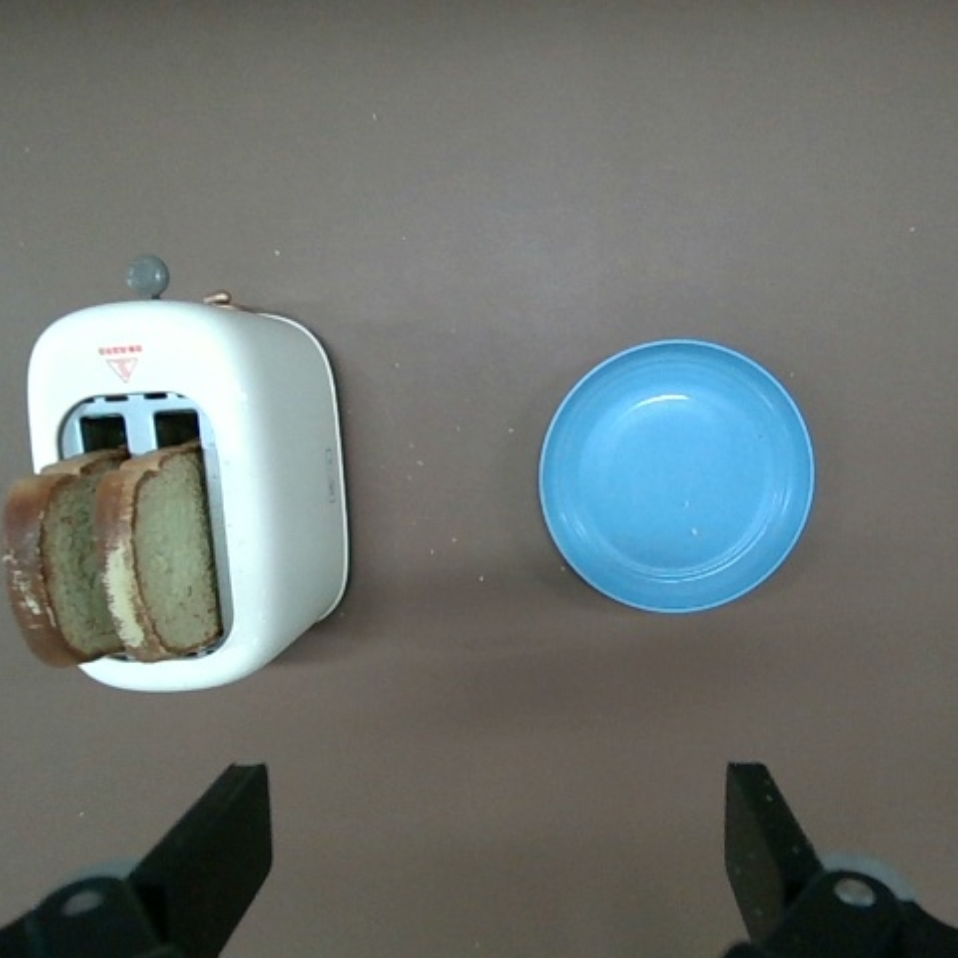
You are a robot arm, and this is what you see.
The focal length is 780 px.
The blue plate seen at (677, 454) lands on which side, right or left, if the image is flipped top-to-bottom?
Right.
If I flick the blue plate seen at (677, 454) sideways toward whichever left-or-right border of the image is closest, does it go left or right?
Right.
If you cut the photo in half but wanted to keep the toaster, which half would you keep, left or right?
Left.
